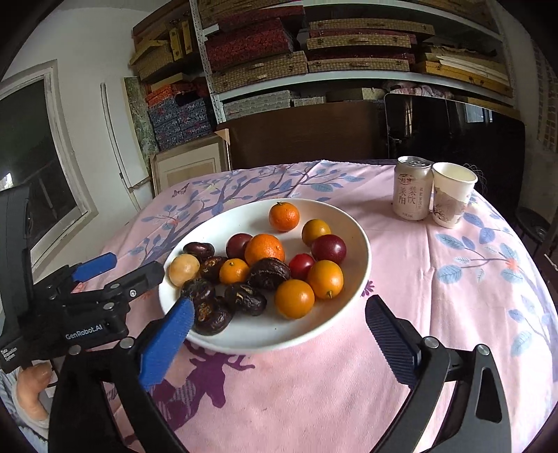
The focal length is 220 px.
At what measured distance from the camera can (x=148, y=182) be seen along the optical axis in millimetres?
1343

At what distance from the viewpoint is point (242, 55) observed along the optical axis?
2.534 ft

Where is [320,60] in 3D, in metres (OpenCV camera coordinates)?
(0.199, -0.888, 0.787)

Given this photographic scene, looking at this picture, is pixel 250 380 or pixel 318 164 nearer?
pixel 250 380

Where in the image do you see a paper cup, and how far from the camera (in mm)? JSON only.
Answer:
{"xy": [452, 195], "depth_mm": 221}

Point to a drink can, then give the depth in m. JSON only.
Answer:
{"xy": [412, 188], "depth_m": 0.262}

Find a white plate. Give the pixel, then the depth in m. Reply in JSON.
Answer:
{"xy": [361, 244], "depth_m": 0.234}

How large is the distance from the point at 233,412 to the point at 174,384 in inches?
2.76

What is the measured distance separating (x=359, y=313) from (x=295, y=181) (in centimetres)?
33.7

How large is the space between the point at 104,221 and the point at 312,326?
142.6 cm

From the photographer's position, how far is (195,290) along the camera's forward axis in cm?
21.7

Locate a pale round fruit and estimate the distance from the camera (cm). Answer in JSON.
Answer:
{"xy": [184, 269], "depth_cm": 23.2}

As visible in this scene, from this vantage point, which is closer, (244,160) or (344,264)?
(344,264)

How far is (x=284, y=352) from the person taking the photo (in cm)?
17.8

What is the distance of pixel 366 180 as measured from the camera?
42.3cm

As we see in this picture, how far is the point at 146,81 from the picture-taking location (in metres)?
1.04

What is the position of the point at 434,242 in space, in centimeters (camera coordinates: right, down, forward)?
(21.0, 0.7, 24.0)

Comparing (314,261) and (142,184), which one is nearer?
(314,261)

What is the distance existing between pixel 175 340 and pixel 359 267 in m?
0.18

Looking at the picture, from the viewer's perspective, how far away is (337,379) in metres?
0.15

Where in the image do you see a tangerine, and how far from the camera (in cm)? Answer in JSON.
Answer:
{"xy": [284, 216], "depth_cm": 30.0}

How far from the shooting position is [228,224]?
338 millimetres
